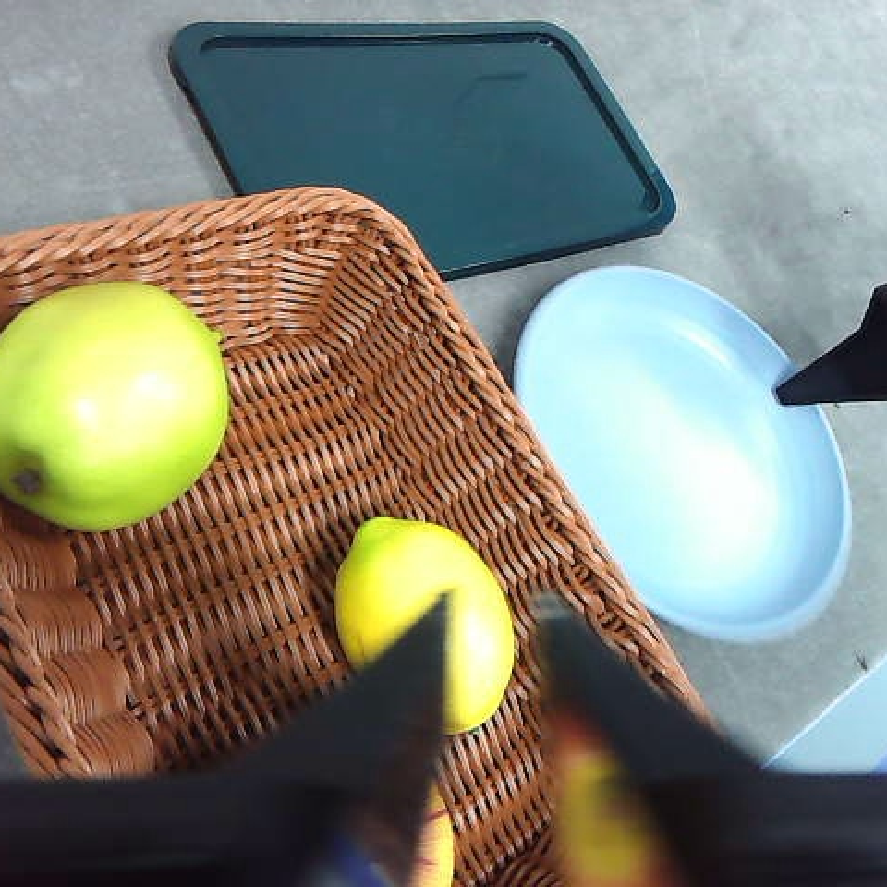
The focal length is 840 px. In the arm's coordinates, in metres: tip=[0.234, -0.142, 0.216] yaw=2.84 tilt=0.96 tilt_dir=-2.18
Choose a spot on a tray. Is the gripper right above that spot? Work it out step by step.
Tray: pixel (420, 130)
Going straight down, the gripper lands at: (261, 824)
Offset right in the picture ≈ 0.035 m
Offset up in the picture ≈ 0.350 m
Picture right, in the arm's axes = (cos(yaw), sin(yaw)) = (cos(2.84), sin(2.84)) = (-0.955, 0.297)
Picture up, in the arm's axes = (-sin(yaw), cos(yaw)) = (-0.297, -0.955)
Move = offset right * picture right + offset up * picture up = 0.035 * (-0.955, 0.297) + 0.350 * (-0.297, -0.955) = (-0.137, -0.324) m
Target = tip + move = (0.234, -0.142) + (-0.137, -0.324) = (0.097, -0.466) m
Length of the move = sqrt((-0.137)^2 + (-0.324)^2) = 0.352 m
Lined up (within 0.02 m)? 0.352 >= 0.02, so no
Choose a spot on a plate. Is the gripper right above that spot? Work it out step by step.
Plate: pixel (688, 462)
Going straight down, the gripper lands at: (261, 824)
Offset right in the picture ≈ 0.196 m
Offset up in the picture ≈ 0.181 m
Picture right, in the arm's axes = (cos(yaw), sin(yaw)) = (cos(2.84), sin(2.84)) = (-0.955, 0.297)
Picture up, in the arm's axes = (-sin(yaw), cos(yaw)) = (-0.297, -0.955)
Move = offset right * picture right + offset up * picture up = 0.196 * (-0.955, 0.297) + 0.181 * (-0.297, -0.955) = (-0.241, -0.115) m
Target = tip + move = (0.234, -0.142) + (-0.241, -0.115) = (-0.007, -0.257) m
Length of the move = sqrt((-0.241)^2 + (-0.115)^2) = 0.267 m
Lined up (within 0.02 m)? 0.267 >= 0.02, so no
